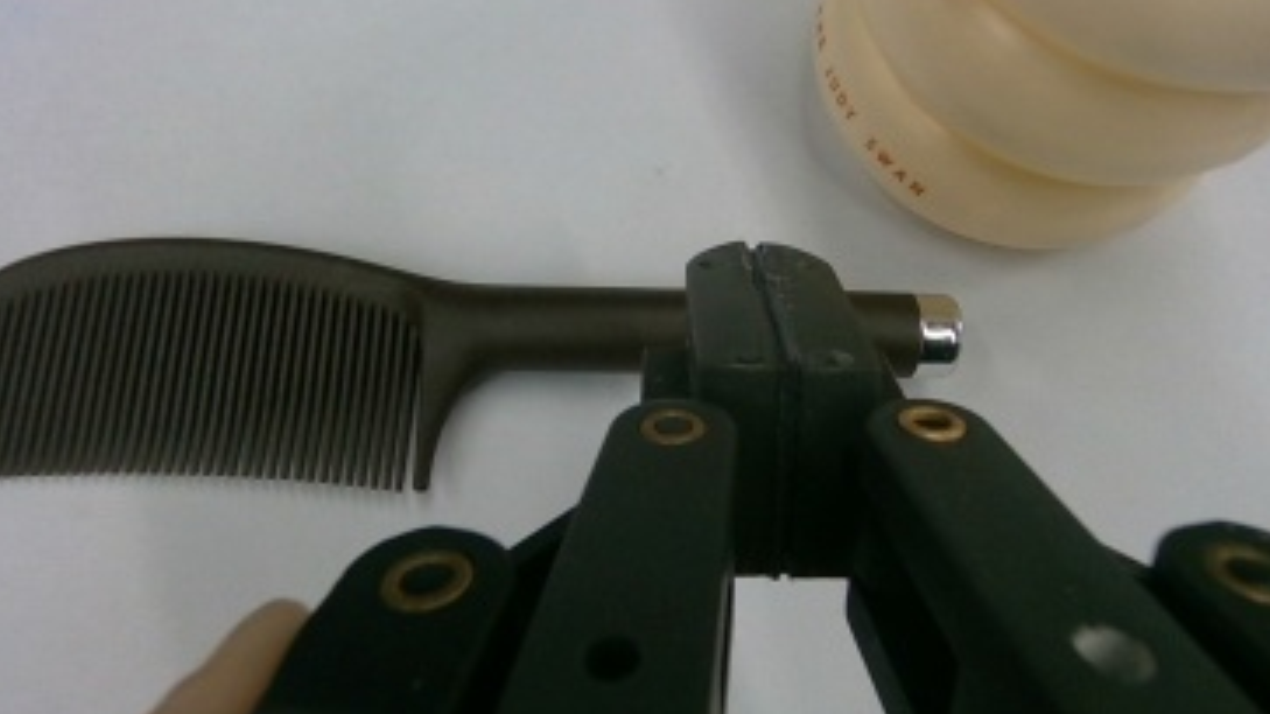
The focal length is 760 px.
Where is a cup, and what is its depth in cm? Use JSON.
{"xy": [1075, 64], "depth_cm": 12.7}
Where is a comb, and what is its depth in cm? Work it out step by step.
Pixel: (187, 369)
Edge pixels: (317, 479), (323, 255)
Apparent size = √((323 - 317)² + (479 - 255)²) = 224 px
Physical size ≈ 4.7 cm
Depth = focal length × physical size / apparent size = 760 × 4.7 / 224 = 15.9 cm
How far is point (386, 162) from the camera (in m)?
0.179
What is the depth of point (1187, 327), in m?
0.190
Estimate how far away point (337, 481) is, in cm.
15.8
